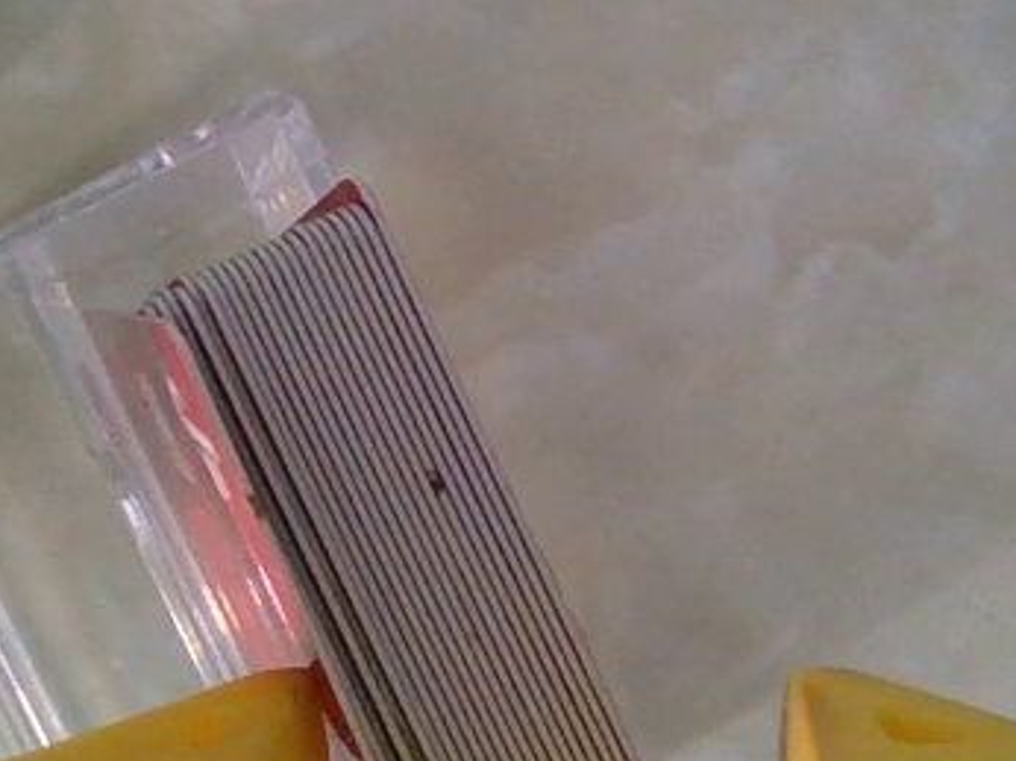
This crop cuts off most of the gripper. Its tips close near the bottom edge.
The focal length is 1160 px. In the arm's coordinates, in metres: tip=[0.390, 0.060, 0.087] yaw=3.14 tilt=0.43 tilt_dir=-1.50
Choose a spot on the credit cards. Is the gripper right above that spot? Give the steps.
Credit cards: at (450, 559)
Spot straight below the gripper: (560, 728)
Gap right in the picture ≈ -0.009 m
Gap up in the picture ≈ 0.014 m
Picture right, in the arm's axes = (cos(yaw), sin(yaw)) = (cos(3.14), sin(3.14)) = (-1.000, 0.002)
Picture up, in the arm's axes = (-sin(yaw), cos(yaw)) = (-0.002, -1.000)
Move = gap right × picture right + gap up × picture up = -0.009 × (-1.000, 0.002) + 0.014 × (-0.002, -1.000) = (0.009, -0.014) m
New position = tip + move = (0.390, 0.060) + (0.009, -0.014) = (0.399, 0.046) m
Length of the move = √(0.009² + (-0.014)²) = 0.017 m
Lined up (within 0.02 m)? 0.017 < 0.02, so yes
